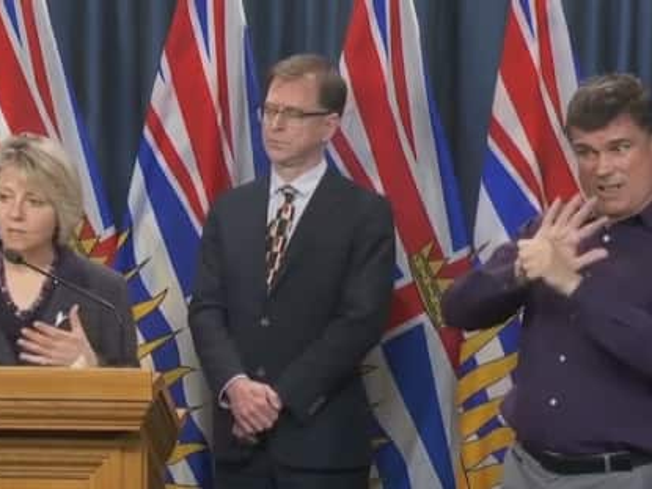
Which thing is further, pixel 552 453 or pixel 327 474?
pixel 327 474

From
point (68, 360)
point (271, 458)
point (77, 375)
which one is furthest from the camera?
point (271, 458)

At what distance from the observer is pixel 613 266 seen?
4020mm

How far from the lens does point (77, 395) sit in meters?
3.05

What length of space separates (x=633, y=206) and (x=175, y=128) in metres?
1.77

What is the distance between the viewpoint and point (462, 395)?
5292 mm

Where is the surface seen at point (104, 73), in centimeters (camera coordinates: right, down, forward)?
(-66, -51, 570)

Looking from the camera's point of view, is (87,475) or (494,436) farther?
(494,436)

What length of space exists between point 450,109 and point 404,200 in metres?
0.46

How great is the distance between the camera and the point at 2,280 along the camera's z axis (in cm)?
418

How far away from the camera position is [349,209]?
197 inches

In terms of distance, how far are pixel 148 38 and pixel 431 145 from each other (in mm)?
964

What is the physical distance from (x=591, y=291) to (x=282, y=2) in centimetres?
216

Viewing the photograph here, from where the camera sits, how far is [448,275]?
535cm

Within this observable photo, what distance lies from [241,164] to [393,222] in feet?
1.89

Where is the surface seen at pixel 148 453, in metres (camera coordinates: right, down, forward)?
(-0.30, 0.36, 3.24)

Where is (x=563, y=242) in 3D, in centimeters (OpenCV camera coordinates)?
(48, 0, 385)

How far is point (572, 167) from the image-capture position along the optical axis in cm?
533

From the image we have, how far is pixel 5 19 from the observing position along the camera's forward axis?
544cm

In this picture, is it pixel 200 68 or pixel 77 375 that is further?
pixel 200 68

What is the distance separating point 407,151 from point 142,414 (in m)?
2.39

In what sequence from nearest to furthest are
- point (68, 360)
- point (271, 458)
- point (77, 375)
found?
point (77, 375)
point (68, 360)
point (271, 458)

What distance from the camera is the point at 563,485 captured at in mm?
3949
